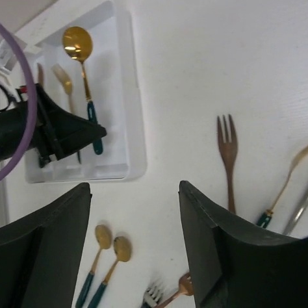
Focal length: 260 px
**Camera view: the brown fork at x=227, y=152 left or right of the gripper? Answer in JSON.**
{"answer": "right"}

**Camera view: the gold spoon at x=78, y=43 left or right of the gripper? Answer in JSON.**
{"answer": "left"}

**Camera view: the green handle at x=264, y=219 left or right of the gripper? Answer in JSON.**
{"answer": "right"}

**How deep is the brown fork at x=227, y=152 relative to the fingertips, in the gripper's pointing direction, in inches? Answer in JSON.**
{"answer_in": 4.8}

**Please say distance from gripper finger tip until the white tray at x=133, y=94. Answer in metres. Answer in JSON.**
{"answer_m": 0.255}

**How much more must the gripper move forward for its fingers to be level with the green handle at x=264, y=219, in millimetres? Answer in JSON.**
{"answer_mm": 46}

